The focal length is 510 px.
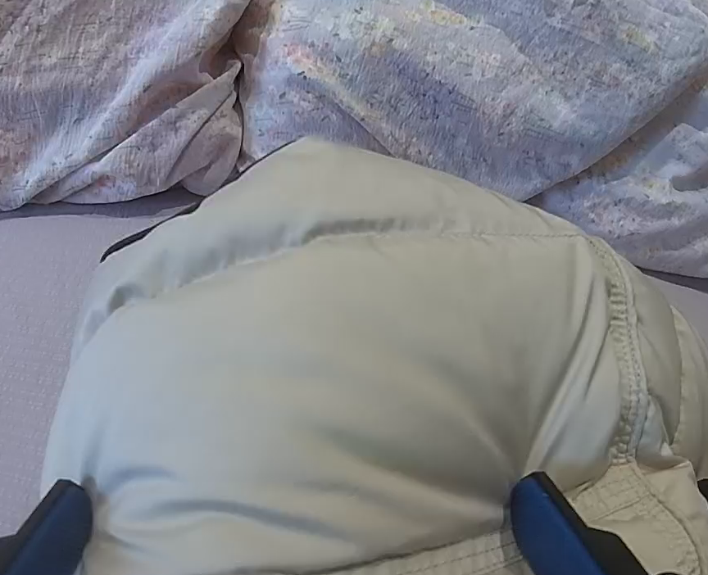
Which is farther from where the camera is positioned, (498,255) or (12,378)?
(12,378)

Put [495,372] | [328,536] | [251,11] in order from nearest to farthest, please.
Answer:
[328,536] < [495,372] < [251,11]

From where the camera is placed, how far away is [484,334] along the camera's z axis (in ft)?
0.39

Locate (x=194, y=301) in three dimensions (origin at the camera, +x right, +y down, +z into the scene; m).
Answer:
(-0.038, 0.003, 0.116)

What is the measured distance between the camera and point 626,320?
0.13 metres

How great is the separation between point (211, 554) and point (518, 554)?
2.82 inches

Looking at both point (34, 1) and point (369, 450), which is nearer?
point (369, 450)

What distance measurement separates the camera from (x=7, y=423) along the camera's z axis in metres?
0.15

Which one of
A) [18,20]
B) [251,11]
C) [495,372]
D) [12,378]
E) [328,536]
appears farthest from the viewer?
[251,11]

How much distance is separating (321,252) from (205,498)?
0.06 meters

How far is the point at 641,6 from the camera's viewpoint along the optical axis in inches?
10.88

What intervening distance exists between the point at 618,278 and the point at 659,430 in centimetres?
4.7

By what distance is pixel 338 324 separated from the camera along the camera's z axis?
0.11 m

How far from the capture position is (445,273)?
123mm

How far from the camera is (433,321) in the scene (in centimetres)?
11.5

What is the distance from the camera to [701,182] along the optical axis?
347mm

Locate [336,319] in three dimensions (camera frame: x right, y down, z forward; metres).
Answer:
(-0.004, 0.007, 0.109)

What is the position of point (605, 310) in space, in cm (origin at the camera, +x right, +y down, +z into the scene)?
(7.3, 0.5, 13.2)

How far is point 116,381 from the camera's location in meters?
0.11

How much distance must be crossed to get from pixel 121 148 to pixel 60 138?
0.04 m

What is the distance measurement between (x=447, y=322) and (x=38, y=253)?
8.28 inches

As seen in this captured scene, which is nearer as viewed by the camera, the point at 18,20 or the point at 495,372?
the point at 495,372

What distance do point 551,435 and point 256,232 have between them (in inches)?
3.64
